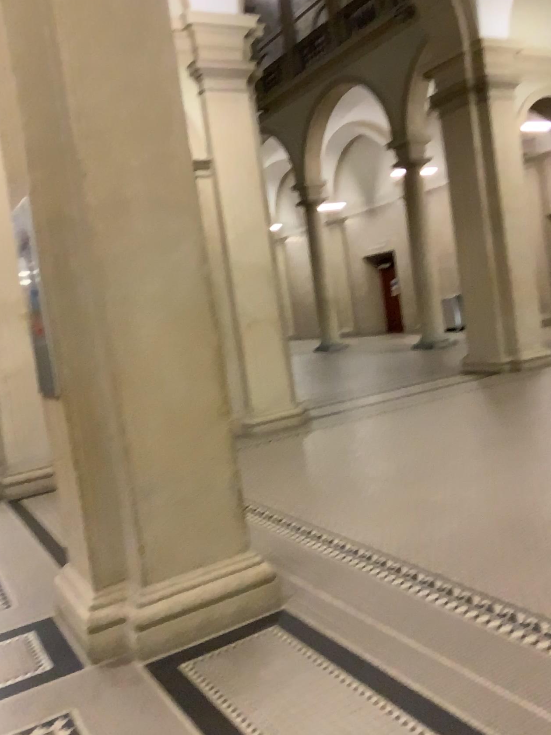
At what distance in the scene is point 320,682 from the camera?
263cm

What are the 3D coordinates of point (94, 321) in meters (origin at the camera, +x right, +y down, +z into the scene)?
(-0.83, -0.21, 3.18)

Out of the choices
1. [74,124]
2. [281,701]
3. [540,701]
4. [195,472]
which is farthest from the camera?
[195,472]

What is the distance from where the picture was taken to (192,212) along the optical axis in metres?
3.27

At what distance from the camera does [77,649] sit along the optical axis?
10.4ft

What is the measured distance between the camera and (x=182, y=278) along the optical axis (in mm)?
3248

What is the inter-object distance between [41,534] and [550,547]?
3.39 m

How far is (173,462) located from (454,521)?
181cm

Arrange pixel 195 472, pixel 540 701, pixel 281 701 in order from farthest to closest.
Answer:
pixel 195 472 → pixel 281 701 → pixel 540 701

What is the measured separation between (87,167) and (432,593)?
249cm

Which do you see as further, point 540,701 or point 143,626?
point 143,626

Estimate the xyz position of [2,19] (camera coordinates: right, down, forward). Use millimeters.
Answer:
(-1211, -1543, 3016)

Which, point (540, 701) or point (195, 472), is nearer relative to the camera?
point (540, 701)

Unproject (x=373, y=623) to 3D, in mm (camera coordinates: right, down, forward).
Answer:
(423, 1106, 3022)

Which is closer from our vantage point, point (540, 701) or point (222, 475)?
point (540, 701)

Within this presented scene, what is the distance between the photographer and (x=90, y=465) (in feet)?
10.8

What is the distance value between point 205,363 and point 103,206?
86 centimetres

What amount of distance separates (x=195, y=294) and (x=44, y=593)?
202 cm

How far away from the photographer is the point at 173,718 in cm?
254

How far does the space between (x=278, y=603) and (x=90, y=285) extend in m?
1.74

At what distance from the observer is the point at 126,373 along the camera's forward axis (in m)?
3.14

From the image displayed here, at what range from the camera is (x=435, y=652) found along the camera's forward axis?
2.71 meters

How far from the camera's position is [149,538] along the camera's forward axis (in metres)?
3.25
